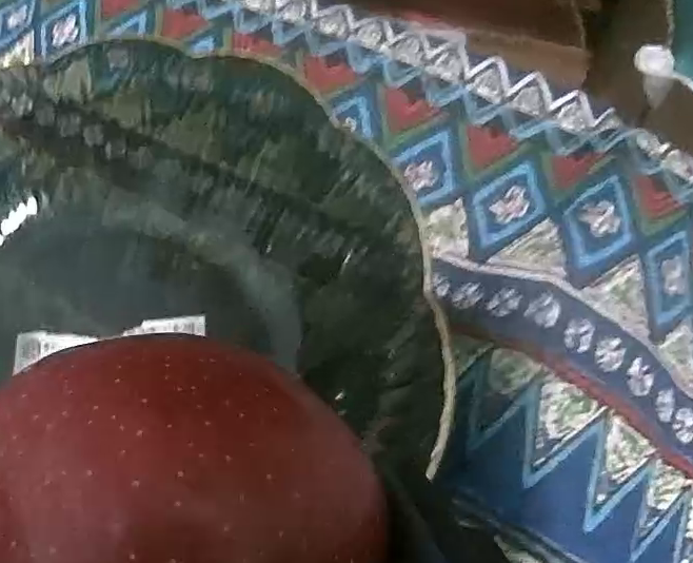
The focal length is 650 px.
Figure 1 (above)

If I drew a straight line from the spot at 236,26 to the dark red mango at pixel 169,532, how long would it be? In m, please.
0.243

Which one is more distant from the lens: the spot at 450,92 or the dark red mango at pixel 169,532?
spot at 450,92

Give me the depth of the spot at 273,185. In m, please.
0.220

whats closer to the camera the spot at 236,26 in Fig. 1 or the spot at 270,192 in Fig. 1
spot at 270,192 in Fig. 1

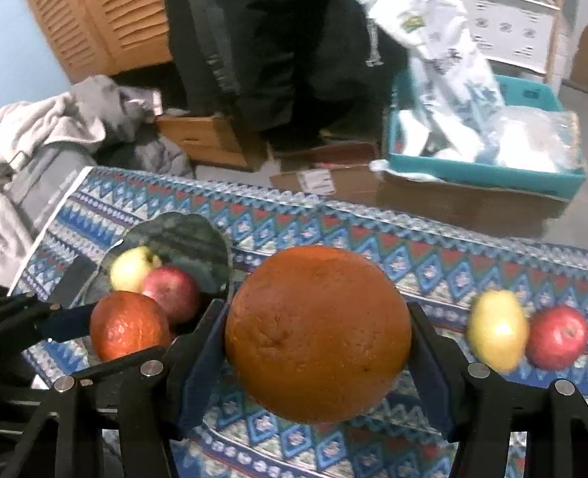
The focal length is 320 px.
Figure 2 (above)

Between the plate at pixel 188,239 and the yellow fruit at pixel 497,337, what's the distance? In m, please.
0.399

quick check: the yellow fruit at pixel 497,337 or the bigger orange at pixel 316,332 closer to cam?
bigger orange

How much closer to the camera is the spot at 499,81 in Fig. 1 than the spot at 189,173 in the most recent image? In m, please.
0.784

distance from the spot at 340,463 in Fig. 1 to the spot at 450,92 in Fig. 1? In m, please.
0.195

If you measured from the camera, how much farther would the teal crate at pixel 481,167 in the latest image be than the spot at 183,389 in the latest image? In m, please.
0.331

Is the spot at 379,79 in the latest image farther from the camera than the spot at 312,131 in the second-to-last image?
Yes

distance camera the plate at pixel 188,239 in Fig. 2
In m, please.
0.437

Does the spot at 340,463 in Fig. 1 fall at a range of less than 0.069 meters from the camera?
No

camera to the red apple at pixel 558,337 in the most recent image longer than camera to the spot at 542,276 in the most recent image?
No

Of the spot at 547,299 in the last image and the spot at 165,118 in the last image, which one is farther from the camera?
spot at 165,118 in the last image

